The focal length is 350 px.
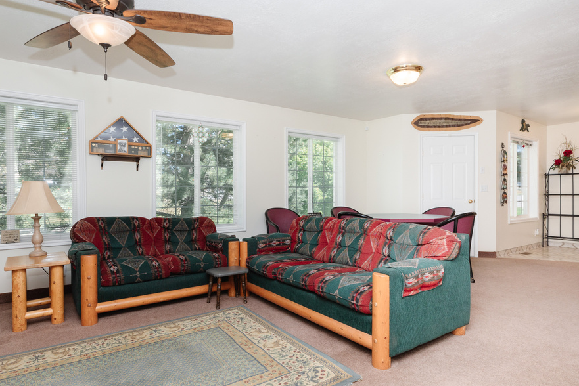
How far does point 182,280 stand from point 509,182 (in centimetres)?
575

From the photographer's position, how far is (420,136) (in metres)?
6.02

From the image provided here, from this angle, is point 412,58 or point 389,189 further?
point 389,189

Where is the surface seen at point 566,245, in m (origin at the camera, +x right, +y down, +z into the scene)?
(5.61, 1.06, 6.96)

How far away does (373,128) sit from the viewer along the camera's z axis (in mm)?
6480

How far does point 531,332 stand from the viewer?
2719mm

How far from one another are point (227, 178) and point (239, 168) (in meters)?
0.23

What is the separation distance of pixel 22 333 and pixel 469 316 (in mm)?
3581

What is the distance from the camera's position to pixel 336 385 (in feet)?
6.44

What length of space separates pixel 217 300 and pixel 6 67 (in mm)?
3194

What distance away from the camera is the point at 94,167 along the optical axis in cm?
404

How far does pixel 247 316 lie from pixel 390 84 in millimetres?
3198

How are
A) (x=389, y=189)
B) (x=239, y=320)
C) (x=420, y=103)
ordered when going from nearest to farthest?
(x=239, y=320) < (x=420, y=103) < (x=389, y=189)

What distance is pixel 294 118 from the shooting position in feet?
18.6

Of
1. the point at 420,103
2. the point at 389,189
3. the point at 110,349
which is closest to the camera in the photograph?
the point at 110,349

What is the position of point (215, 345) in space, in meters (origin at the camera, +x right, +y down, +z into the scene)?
(-0.53, 1.10, 2.50)

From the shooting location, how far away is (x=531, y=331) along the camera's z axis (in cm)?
275

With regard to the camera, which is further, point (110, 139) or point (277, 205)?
point (277, 205)

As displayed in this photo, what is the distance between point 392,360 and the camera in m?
2.30

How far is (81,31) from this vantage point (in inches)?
81.2

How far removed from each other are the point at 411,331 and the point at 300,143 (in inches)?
159

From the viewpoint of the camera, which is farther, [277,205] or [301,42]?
[277,205]

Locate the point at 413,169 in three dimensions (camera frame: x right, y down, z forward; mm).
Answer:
(2160, -416, 6037)
